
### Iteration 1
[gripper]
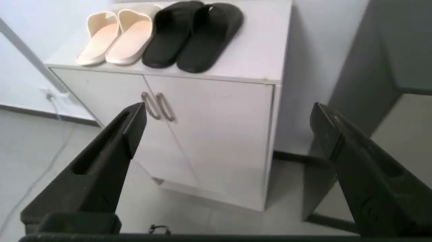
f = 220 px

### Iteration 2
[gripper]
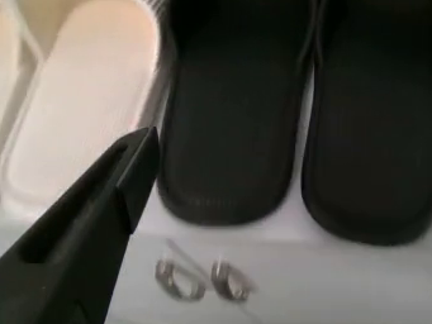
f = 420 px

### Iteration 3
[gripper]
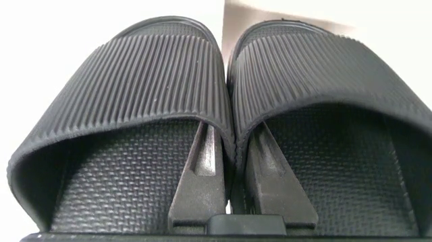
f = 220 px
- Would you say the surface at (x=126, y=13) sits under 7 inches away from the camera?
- No.
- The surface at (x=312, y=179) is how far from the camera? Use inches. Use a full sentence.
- The camera's distance to the surface at (x=312, y=179) comes out to 4.1 inches.
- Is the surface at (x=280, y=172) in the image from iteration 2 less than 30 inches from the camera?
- Yes.
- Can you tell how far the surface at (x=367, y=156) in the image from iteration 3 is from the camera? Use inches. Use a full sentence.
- The estimated depth of the surface at (x=367, y=156) in the image from iteration 3 from the camera is 4.3 inches.
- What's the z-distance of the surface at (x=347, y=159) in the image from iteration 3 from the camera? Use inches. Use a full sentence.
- From the lens, the surface at (x=347, y=159) in the image from iteration 3 is about 4.3 inches away.
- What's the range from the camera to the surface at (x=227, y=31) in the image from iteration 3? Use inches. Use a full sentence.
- The estimated depth of the surface at (x=227, y=31) in the image from iteration 3 from the camera is 14.3 inches.
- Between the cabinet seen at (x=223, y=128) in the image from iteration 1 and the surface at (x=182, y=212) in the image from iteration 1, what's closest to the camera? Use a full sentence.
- Out of the cabinet seen at (x=223, y=128) in the image from iteration 1 and the surface at (x=182, y=212) in the image from iteration 1, closest to the camera is the cabinet seen at (x=223, y=128) in the image from iteration 1.
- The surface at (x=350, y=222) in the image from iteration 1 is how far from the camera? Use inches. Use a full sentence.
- The estimated depth of the surface at (x=350, y=222) in the image from iteration 1 from the camera is 34.1 inches.
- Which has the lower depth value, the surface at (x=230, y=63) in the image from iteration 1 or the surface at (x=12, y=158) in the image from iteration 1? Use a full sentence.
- Measured from the camera, the closer of the surface at (x=230, y=63) in the image from iteration 1 and the surface at (x=12, y=158) in the image from iteration 1 is the surface at (x=230, y=63) in the image from iteration 1.
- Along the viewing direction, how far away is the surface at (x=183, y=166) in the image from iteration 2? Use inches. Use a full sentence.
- Judging by eye, the surface at (x=183, y=166) in the image from iteration 2 is 11.5 inches from the camera.
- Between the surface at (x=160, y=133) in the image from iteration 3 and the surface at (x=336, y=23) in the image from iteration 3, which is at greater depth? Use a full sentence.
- Comparing the surface at (x=160, y=133) in the image from iteration 3 with the surface at (x=336, y=23) in the image from iteration 3, the object at greater depth is the surface at (x=336, y=23) in the image from iteration 3.
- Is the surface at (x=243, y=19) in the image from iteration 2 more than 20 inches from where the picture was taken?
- No.
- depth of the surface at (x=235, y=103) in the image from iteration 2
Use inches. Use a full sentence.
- Relative to the camera, the surface at (x=235, y=103) in the image from iteration 2 sits at a depth of 11.9 inches.
